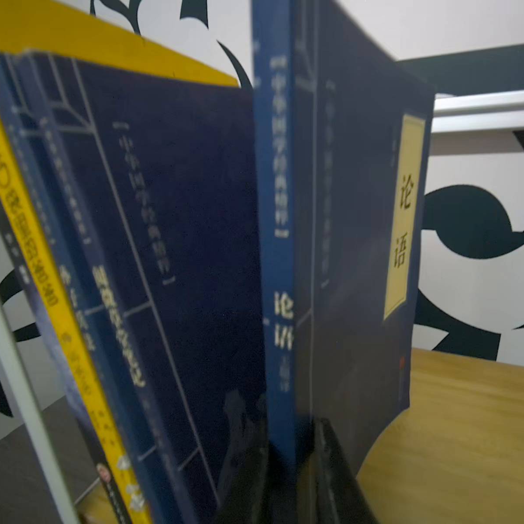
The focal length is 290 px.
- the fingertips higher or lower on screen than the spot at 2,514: higher
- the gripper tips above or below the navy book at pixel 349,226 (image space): below
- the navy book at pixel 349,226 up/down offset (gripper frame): up: 56 millimetres
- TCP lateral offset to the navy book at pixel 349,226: right: 15 millimetres
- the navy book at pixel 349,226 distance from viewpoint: 95 millimetres
